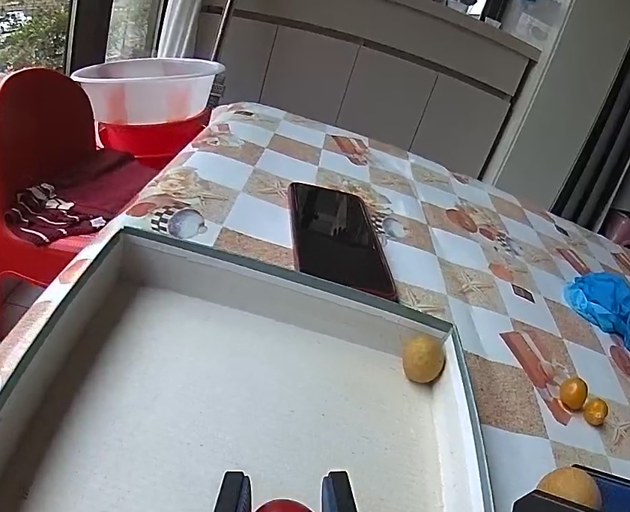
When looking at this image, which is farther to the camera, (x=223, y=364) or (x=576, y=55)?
(x=576, y=55)

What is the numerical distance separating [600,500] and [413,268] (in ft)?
0.919

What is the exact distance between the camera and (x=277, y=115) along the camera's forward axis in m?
0.657

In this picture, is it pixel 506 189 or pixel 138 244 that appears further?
pixel 506 189

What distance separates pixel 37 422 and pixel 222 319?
4.81 inches

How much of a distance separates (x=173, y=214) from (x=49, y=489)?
9.33 inches

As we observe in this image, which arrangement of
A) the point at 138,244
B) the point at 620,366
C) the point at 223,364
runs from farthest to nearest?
the point at 620,366 → the point at 138,244 → the point at 223,364

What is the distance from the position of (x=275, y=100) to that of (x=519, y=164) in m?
0.901

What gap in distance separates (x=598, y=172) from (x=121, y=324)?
1775mm

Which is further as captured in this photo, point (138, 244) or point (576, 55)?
point (576, 55)

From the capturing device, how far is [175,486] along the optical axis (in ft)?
0.550

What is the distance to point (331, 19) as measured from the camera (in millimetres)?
1470

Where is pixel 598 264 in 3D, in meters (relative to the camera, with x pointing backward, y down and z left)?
(-0.608, -0.010, -0.426)

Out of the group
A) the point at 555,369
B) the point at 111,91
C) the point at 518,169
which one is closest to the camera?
the point at 555,369

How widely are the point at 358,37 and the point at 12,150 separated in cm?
118.9

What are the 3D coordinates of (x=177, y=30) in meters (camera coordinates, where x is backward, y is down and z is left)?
(-1.468, -0.832, 0.462)

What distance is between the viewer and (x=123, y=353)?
220mm

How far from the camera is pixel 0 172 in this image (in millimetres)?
682

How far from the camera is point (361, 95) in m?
1.609

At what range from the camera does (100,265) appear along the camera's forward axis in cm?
23.1

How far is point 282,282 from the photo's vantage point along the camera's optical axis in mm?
267

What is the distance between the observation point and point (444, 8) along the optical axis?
1.407 m

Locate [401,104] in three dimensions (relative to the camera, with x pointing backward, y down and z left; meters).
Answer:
(-1.609, -0.562, -0.313)
